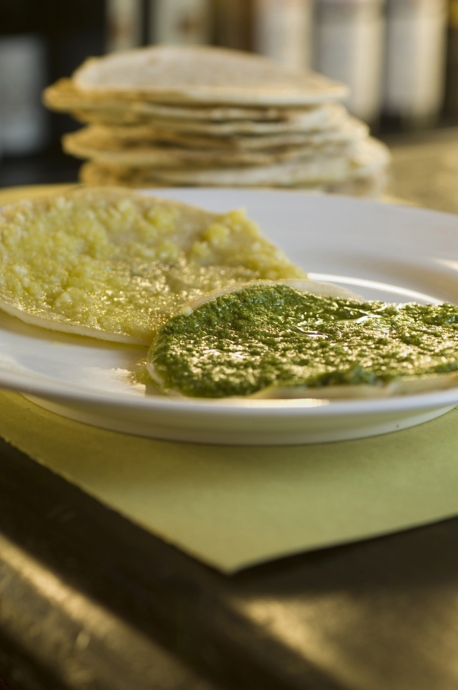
The span of the stack of flatbread seen at (215,123) along its longest direction is 0.160 metres.
